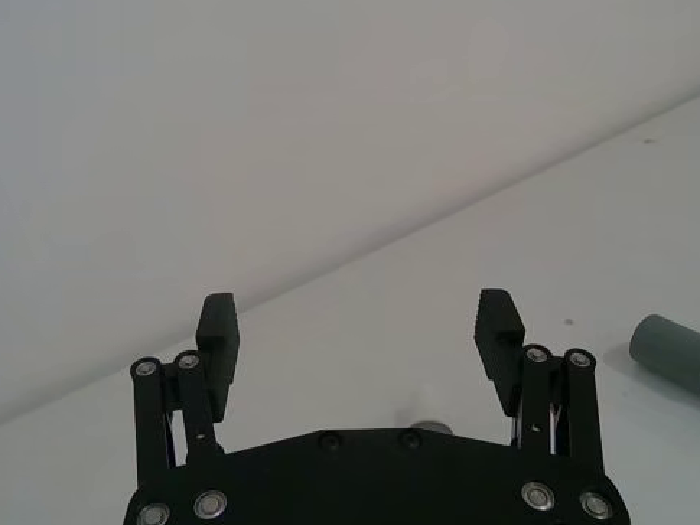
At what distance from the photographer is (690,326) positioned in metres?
0.327

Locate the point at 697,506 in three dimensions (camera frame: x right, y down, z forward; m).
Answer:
(0.144, 0.101, 0.239)

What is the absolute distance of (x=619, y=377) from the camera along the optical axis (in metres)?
0.303

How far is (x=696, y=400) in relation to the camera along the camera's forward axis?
289 millimetres

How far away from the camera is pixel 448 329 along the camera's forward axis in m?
0.360

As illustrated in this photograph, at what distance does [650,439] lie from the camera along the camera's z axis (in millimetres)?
268

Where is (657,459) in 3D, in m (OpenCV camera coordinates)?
(0.138, 0.088, 0.259)

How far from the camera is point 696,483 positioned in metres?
0.248

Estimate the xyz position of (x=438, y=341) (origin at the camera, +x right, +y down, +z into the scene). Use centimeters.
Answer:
(5.4, 4.8, 35.3)

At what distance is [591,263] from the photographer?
0.386 m

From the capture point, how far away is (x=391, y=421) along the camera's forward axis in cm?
30.7

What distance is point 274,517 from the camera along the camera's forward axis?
3.63 inches
